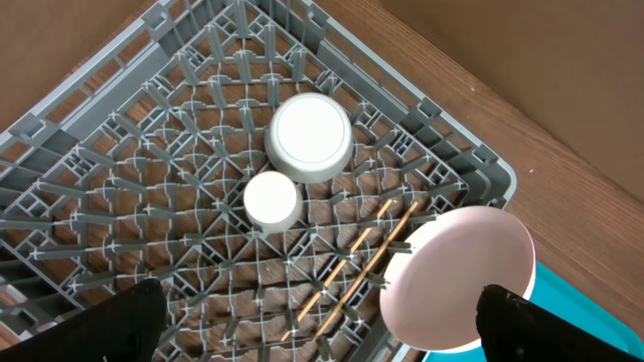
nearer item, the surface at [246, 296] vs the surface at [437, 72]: the surface at [246, 296]
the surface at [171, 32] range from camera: 44.4 cm
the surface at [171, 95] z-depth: 46.2 cm
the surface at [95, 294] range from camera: 40.8 cm
